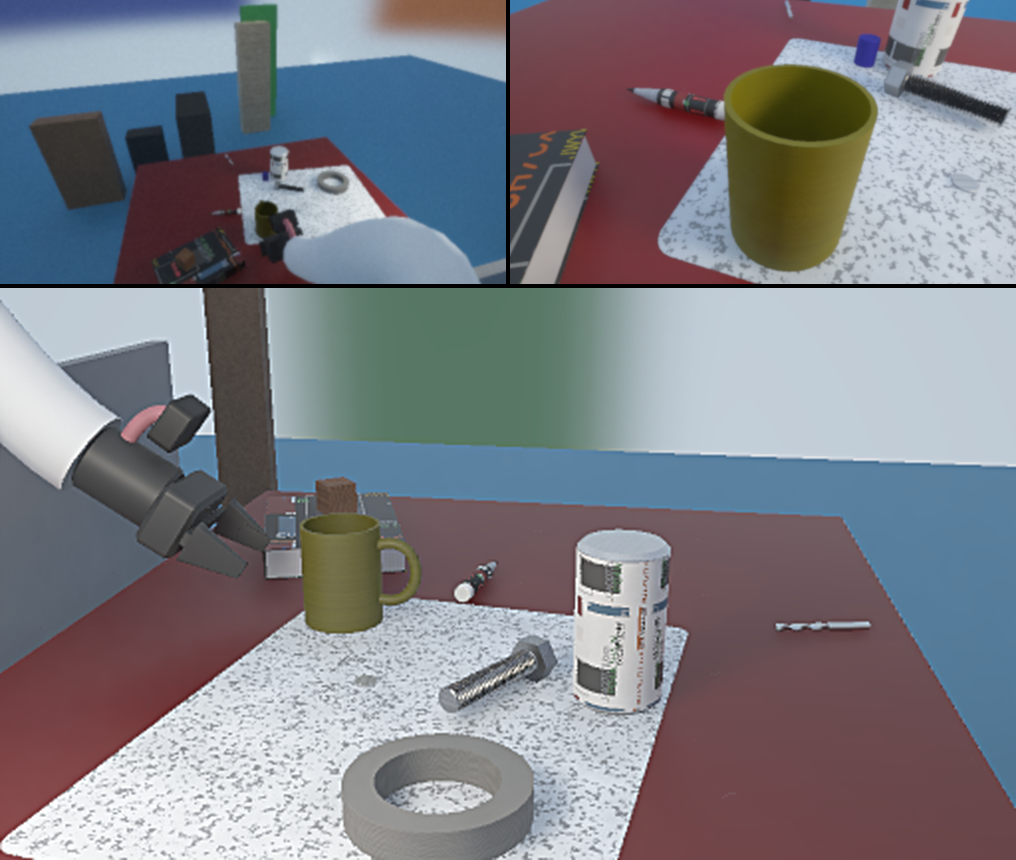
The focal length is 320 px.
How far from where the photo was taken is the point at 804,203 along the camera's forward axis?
0.135 m

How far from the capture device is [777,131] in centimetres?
19.2

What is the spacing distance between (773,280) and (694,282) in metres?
0.041

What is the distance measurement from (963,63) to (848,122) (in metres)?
0.318

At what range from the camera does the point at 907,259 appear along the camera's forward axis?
178mm

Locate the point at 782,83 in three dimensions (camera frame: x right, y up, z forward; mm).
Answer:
(11, 32, 172)

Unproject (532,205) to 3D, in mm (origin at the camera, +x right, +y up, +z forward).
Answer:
(-114, -31, 164)

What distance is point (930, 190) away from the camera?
8.64 inches

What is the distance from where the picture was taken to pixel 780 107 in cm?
18.1

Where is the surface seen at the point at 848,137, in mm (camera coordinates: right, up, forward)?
(33, 2, 120)

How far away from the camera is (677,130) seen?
0.264m

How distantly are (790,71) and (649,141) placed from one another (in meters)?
0.139

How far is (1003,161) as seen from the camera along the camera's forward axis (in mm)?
246

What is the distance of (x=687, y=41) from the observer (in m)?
0.406

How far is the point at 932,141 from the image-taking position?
0.262m
